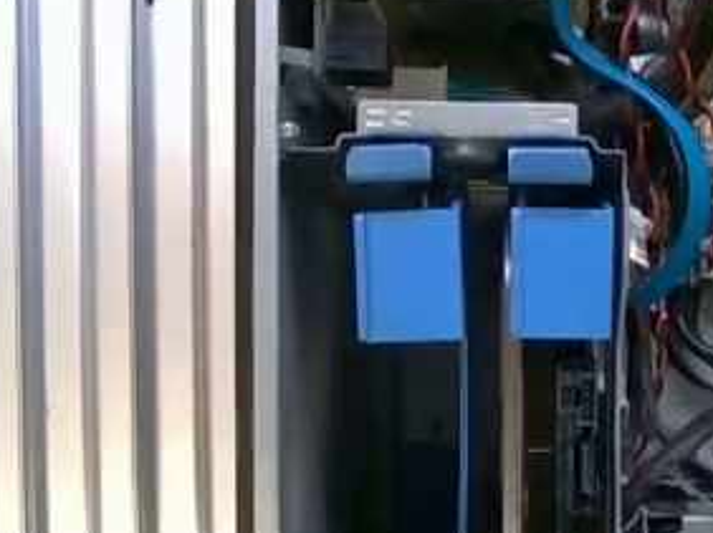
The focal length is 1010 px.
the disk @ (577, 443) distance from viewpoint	200 millimetres
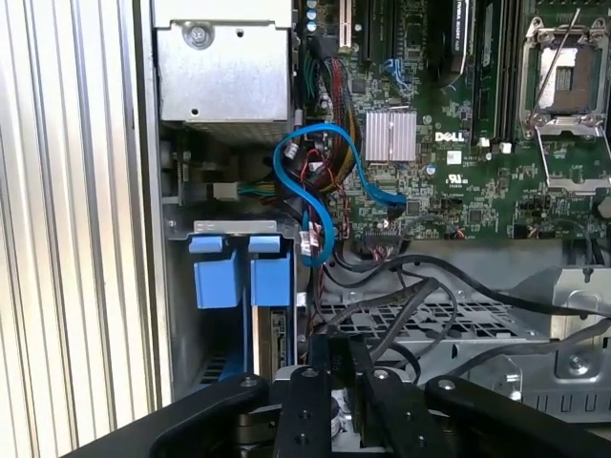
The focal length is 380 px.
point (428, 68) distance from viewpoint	305 millimetres
